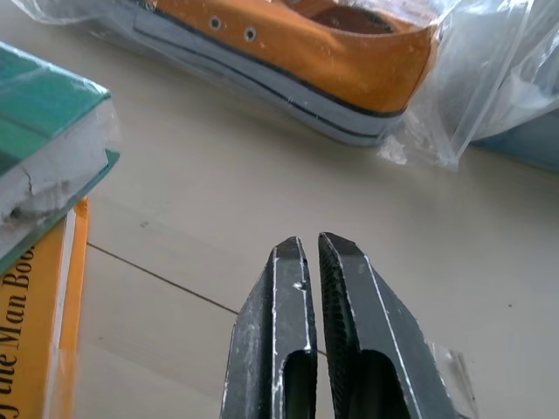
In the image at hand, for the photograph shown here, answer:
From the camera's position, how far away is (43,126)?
4.03 inches

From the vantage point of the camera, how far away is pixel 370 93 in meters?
0.198

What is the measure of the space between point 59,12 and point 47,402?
0.738 ft

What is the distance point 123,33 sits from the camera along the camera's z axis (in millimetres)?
205

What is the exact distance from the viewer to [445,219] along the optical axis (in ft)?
0.679

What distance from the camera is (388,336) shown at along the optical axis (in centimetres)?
6.1

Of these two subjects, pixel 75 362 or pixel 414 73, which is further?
pixel 414 73

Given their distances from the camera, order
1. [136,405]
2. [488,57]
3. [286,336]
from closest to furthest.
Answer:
1. [286,336]
2. [136,405]
3. [488,57]

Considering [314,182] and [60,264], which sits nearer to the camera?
[60,264]

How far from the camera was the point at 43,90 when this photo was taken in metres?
0.110

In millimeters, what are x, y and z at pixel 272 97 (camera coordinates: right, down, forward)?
(-2, -67, 206)

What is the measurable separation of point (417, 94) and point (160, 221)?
6.70 inches

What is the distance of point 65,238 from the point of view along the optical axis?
0.122 meters

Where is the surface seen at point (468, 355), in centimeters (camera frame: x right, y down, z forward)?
(8.4, 6.4, 14.8)

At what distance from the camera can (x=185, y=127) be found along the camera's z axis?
0.207m

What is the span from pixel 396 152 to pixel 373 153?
1.5 centimetres

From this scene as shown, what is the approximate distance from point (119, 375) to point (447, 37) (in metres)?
0.233
